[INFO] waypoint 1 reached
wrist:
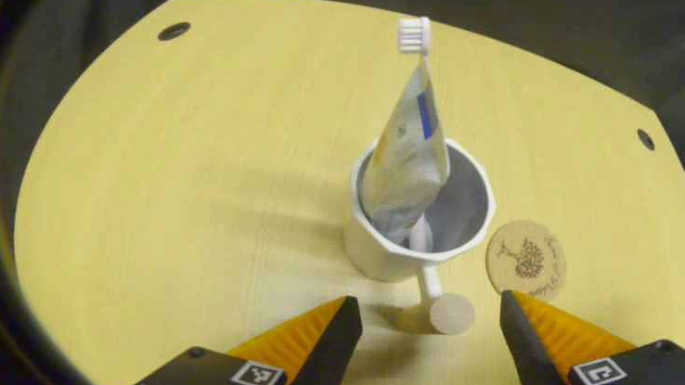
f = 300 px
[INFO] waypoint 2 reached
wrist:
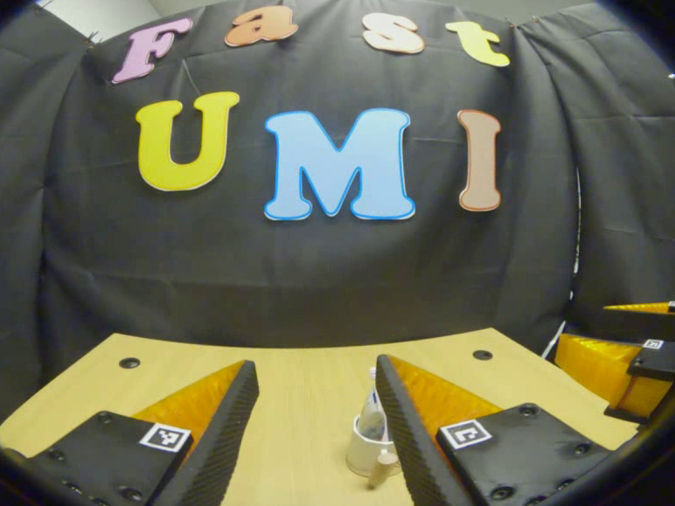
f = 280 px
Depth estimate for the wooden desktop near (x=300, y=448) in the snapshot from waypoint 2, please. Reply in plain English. The distance from the camera to the wooden desktop near (x=300, y=448) in the snapshot from waypoint 2 is 14.5 inches.
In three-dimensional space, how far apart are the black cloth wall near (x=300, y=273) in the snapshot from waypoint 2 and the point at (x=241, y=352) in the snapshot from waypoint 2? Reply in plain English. A straight line from the black cloth wall near (x=300, y=273) in the snapshot from waypoint 2 to the point at (x=241, y=352) in the snapshot from waypoint 2 would be 11.6 inches long.
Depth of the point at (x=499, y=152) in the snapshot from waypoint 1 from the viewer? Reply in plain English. The depth of the point at (x=499, y=152) in the snapshot from waypoint 1 is 12.2 inches.
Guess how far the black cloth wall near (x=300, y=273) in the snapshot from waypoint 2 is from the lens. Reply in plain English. From where the picture was taken, the black cloth wall near (x=300, y=273) in the snapshot from waypoint 2 is about 25.4 inches away.
